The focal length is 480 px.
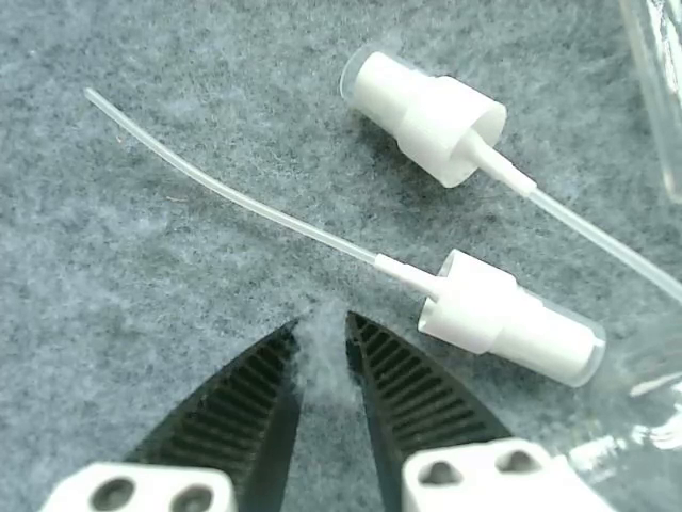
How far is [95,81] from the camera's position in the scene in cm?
14.9

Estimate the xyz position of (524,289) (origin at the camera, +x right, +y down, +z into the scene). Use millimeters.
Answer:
(51, 9, 135)

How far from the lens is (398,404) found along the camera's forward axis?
94 mm

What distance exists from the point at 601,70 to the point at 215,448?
14.2 cm

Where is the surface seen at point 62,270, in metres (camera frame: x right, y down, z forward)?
(-0.083, 0.004, 0.144)

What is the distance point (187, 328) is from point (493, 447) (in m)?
0.095

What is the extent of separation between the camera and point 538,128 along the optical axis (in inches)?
5.49

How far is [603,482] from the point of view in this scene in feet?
0.425

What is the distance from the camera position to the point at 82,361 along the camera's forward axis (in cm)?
14.1

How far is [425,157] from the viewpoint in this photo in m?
0.122

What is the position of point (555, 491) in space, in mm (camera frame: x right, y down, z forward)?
(31, 34, 69)

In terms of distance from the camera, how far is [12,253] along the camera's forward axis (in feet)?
0.478

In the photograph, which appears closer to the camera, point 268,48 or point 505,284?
point 505,284

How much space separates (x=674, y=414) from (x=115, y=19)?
199 millimetres

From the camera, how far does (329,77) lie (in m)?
0.144

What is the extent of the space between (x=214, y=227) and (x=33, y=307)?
2.33 inches

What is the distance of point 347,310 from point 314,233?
2.5 centimetres

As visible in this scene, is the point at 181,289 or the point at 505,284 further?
the point at 181,289

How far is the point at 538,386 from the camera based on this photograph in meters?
0.133

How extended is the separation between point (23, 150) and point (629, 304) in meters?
0.184
